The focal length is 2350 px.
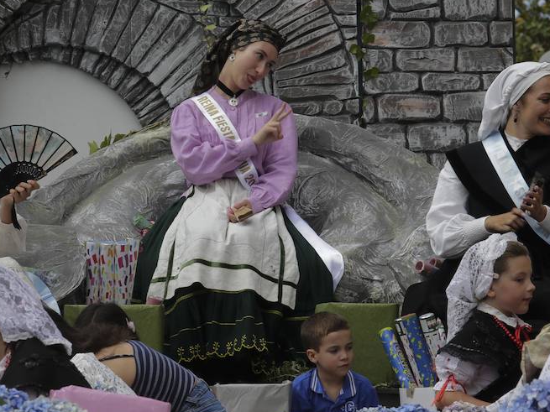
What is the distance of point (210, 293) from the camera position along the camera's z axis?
10783 millimetres

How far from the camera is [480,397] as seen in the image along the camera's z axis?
905cm

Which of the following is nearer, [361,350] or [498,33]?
[361,350]

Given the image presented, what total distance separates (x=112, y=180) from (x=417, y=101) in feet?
6.38

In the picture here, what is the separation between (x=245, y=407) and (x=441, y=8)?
12.4ft

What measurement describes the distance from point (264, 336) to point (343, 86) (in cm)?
258

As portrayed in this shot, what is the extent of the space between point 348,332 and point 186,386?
1.01m

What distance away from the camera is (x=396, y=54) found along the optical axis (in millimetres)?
13045

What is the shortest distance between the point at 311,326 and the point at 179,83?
12.5ft

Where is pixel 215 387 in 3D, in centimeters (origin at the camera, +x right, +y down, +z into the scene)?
(-26, 79, 1022)

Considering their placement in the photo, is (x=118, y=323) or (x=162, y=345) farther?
(x=162, y=345)

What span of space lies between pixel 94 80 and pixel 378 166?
6.53 ft

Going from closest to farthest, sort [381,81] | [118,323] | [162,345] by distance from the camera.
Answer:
[118,323] < [162,345] < [381,81]

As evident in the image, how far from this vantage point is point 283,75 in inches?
514

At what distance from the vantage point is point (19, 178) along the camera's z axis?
10430 millimetres

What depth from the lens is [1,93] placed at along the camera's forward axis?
1316 cm

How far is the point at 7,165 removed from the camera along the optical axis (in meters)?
10.4

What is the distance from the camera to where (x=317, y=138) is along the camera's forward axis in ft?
39.6

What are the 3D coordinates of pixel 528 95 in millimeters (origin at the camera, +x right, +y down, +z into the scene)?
(1142, -499, 10566)

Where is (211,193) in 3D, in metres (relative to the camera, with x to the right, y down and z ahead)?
(-0.30, -0.06, 11.19)

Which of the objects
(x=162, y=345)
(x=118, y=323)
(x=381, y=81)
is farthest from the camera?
(x=381, y=81)

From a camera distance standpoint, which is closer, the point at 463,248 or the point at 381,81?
the point at 463,248

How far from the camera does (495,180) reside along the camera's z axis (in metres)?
10.5
